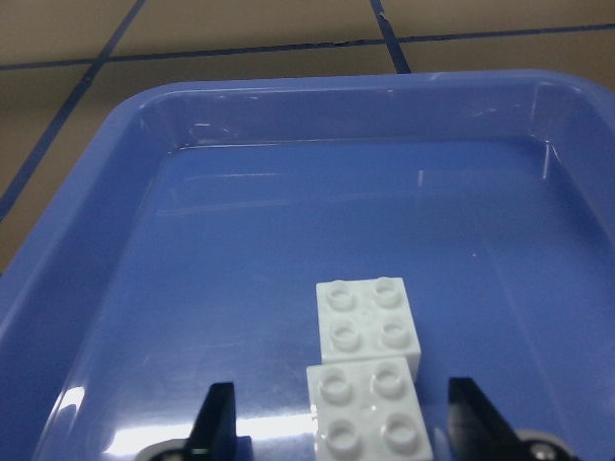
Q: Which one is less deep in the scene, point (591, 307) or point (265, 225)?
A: Going with point (591, 307).
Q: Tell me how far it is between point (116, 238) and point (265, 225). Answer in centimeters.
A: Just about 6.9 cm.
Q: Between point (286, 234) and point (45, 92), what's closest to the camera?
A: Point (286, 234) is in front.
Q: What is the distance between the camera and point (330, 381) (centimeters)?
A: I'd estimate 14.7 cm.
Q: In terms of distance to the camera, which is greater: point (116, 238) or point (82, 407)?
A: The more distant is point (116, 238).
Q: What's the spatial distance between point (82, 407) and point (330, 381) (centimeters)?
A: That's roughly 9.0 cm.
